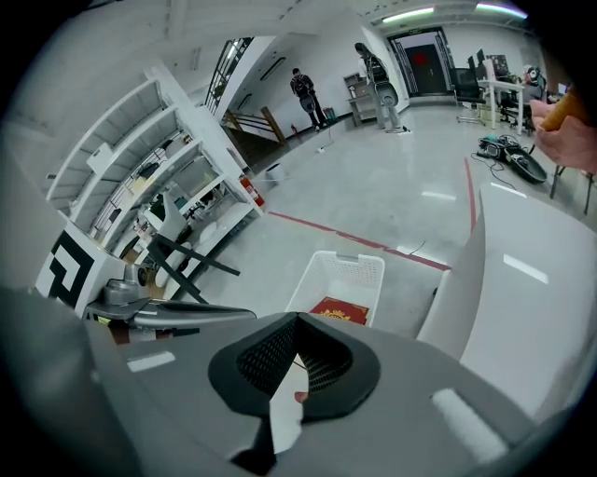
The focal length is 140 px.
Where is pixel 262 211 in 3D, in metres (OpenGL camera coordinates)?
(-0.399, 0.331, -1.514)

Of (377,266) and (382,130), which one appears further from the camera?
(382,130)

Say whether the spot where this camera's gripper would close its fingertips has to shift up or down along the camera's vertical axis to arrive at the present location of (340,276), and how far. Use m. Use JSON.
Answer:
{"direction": "down", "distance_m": 0.093}

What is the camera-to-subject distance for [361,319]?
375 millimetres

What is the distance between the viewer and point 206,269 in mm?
1367

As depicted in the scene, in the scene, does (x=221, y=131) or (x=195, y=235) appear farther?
(x=221, y=131)

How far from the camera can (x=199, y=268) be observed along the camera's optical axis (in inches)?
58.71

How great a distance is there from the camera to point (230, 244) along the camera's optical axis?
4.768ft

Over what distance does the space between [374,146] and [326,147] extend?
1.141 m

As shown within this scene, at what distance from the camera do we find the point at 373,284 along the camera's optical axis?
0.498 m

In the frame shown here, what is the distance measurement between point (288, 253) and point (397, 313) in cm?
68.0

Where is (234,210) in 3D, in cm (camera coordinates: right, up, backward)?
(-78.3, 38.9, -161.6)

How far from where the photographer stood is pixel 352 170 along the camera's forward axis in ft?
4.210

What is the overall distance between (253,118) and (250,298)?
5355 mm

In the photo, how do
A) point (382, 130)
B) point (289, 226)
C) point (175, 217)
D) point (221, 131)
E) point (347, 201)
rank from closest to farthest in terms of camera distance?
point (175, 217)
point (347, 201)
point (289, 226)
point (382, 130)
point (221, 131)

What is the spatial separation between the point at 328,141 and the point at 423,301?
9.908 ft

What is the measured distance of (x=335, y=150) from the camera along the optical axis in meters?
1.979

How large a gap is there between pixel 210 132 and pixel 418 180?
204.8 centimetres

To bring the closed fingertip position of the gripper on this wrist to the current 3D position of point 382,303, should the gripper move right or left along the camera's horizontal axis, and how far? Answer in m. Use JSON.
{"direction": "right", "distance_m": 0.335}

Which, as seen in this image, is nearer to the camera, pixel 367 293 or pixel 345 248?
pixel 367 293

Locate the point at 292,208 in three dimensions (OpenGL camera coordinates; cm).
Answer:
(-5.9, 31.9, -131.1)

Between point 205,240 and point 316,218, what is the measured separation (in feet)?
3.961

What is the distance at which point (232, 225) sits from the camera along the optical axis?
1383mm

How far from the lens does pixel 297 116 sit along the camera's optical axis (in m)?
3.713

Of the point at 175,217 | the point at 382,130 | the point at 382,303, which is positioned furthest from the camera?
the point at 382,130

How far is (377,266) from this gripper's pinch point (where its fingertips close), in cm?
40.2

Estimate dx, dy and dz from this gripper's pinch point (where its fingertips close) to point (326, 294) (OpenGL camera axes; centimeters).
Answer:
(12.7, -18.1, -48.9)
